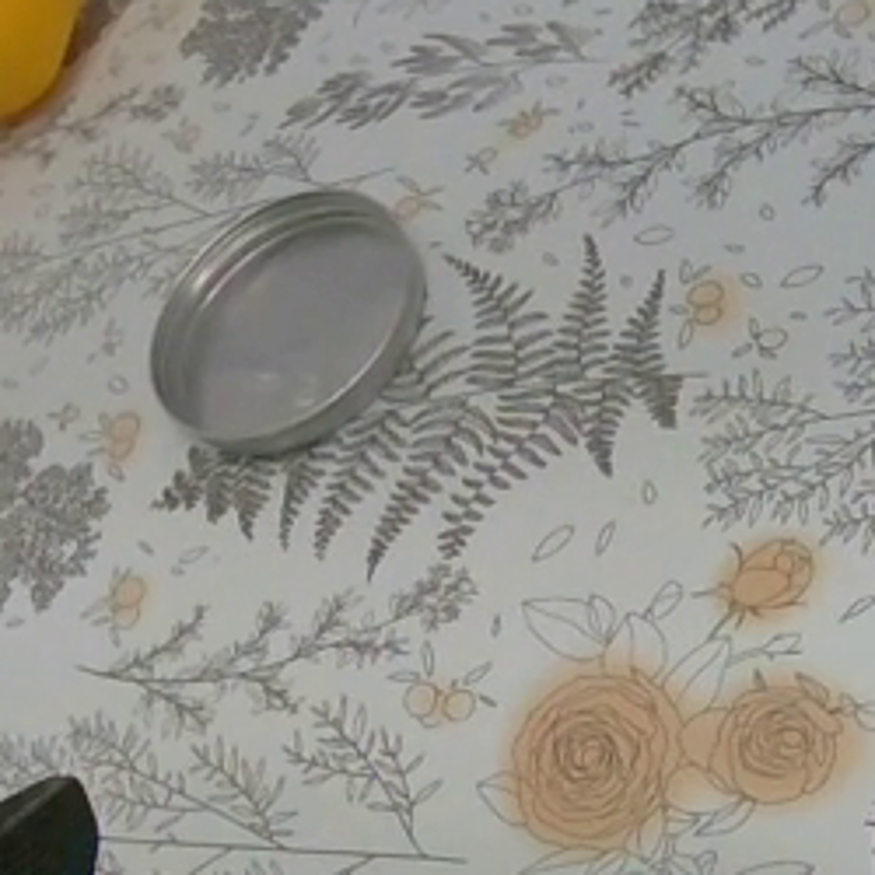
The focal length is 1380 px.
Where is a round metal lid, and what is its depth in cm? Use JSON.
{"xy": [295, 313], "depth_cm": 40.7}
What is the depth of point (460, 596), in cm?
34.1
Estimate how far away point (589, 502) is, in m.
0.34
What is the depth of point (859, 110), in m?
0.35
